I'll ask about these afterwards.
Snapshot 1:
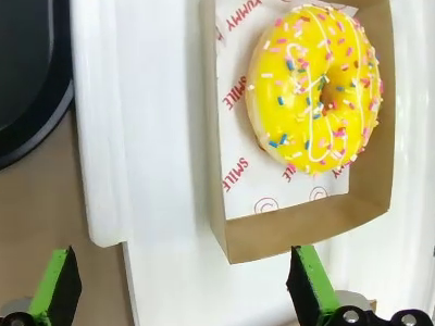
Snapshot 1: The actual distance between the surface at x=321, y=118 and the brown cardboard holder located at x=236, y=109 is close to 4.5 cm.
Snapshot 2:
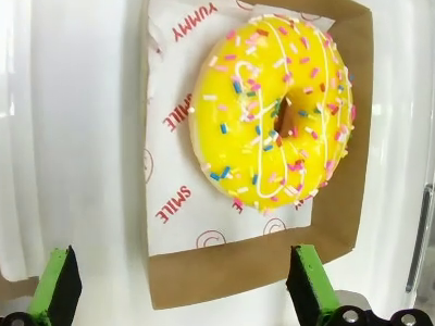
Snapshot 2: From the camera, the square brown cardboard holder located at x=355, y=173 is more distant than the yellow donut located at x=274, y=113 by 5.1 cm.
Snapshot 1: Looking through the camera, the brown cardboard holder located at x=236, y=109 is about 20.9 cm away.
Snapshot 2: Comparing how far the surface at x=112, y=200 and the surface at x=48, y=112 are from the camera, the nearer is the surface at x=48, y=112.
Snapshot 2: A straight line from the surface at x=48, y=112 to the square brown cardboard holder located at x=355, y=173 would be 16.5 cm long.
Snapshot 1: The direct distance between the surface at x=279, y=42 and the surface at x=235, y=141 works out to 5.9 cm.
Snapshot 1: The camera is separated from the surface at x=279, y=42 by 18.2 cm.
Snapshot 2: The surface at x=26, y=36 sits 12.5 cm from the camera.
